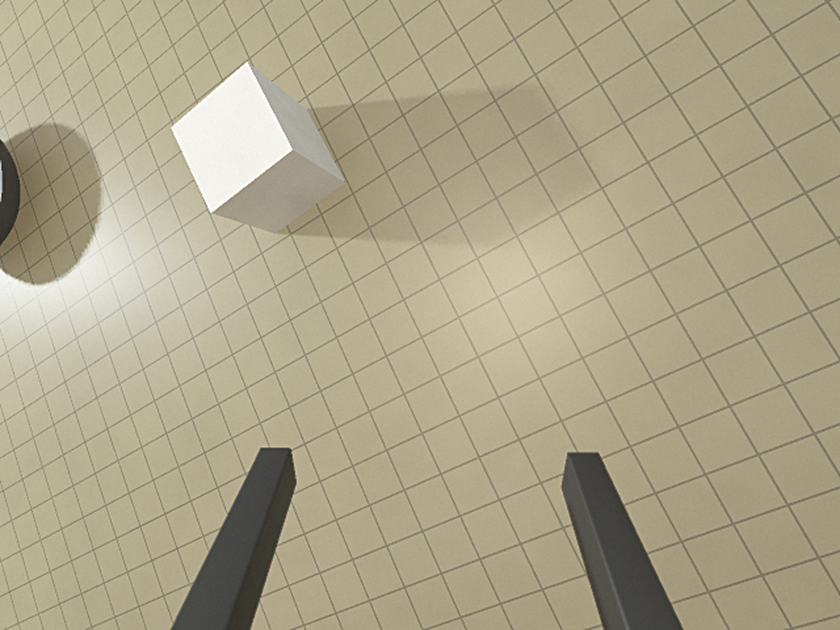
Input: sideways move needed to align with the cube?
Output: 82mm left.
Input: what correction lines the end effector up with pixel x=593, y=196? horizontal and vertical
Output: The move is 77mm right and 25mm up.
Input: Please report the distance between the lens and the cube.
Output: 234mm, roughly.
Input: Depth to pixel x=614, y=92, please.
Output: Depth: 233mm.
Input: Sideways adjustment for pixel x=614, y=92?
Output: From here, 85mm right.
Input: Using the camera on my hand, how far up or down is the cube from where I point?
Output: Nudge it 43mm up.
